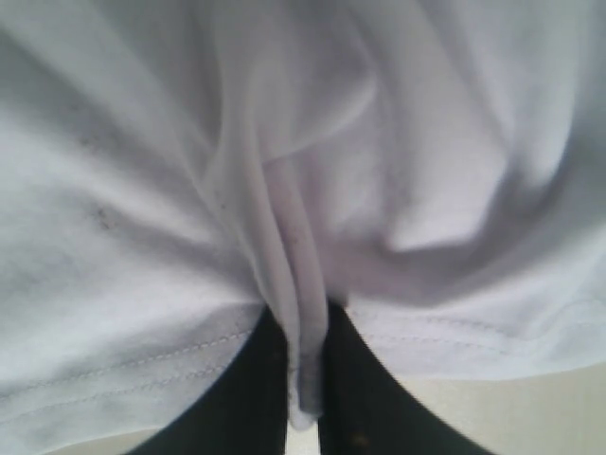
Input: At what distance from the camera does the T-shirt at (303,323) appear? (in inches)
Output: The camera is 4.1 in from the T-shirt at (303,323).
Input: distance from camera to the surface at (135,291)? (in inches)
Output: 4.5 in or so.
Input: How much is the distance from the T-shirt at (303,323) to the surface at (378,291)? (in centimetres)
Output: About 2.2 cm apart.
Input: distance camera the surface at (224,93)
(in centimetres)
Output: I'd estimate 9.8 cm.
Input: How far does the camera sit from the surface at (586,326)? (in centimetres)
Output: Estimated at 13.1 cm.
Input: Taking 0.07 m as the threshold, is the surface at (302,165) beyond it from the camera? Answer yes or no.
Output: yes
